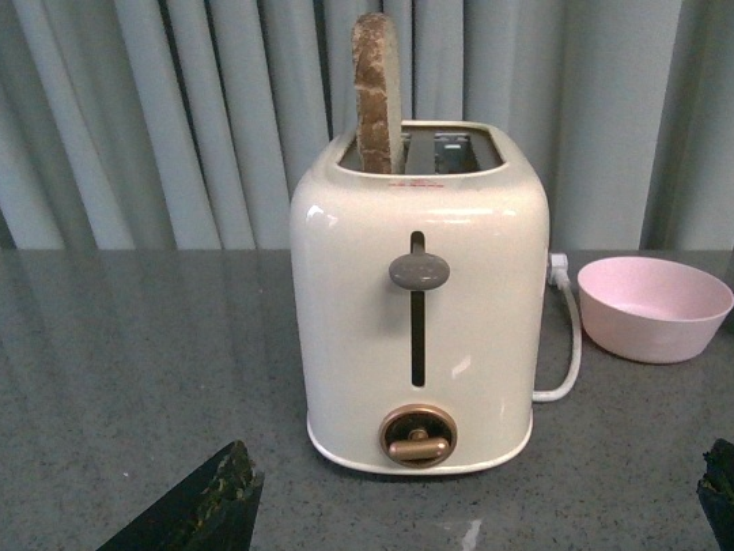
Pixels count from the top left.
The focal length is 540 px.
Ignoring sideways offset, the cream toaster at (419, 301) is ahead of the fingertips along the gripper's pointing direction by 5.2in.
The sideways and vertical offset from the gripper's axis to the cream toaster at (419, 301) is 0.4in to the left and 1.4in down.
